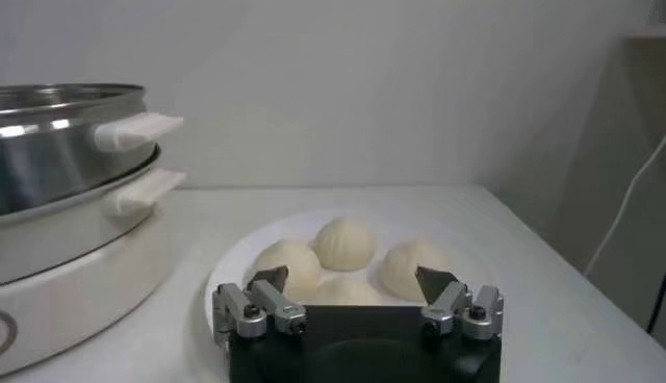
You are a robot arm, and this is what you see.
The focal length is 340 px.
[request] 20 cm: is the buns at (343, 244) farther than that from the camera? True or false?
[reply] true
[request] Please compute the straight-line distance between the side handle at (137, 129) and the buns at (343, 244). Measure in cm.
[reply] about 24.0 cm
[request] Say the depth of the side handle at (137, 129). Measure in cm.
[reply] about 28.9 cm
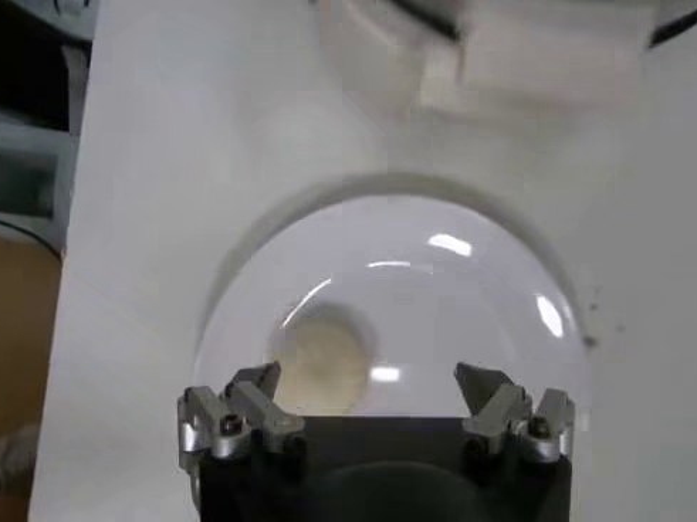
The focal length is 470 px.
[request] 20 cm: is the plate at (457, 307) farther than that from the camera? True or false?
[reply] true
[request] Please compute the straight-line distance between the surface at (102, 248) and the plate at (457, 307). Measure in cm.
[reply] about 28.3 cm
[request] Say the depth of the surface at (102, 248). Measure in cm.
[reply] about 36.1 cm
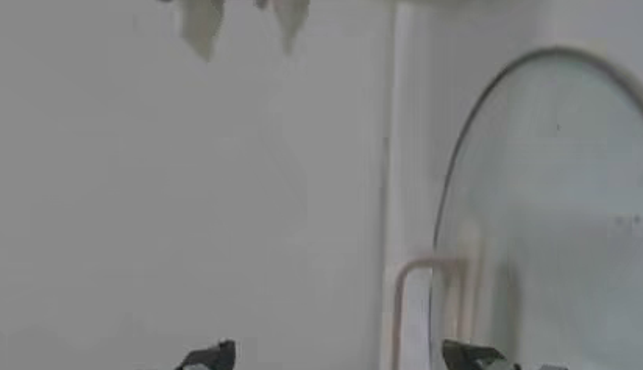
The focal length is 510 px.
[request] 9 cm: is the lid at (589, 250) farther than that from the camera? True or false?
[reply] true
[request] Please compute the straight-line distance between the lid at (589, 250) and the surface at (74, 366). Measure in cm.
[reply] about 65.3 cm
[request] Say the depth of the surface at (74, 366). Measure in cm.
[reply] about 64.9 cm
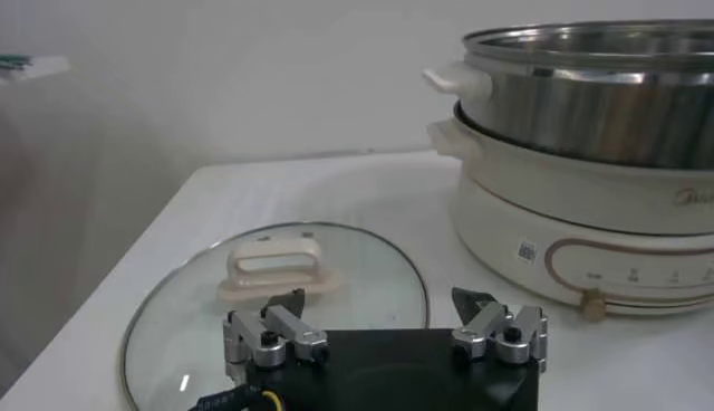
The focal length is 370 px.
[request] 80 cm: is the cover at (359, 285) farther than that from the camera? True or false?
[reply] false
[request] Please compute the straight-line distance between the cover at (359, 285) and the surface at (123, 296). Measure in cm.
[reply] about 25.2 cm
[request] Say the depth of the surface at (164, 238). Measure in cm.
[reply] about 48.0 cm
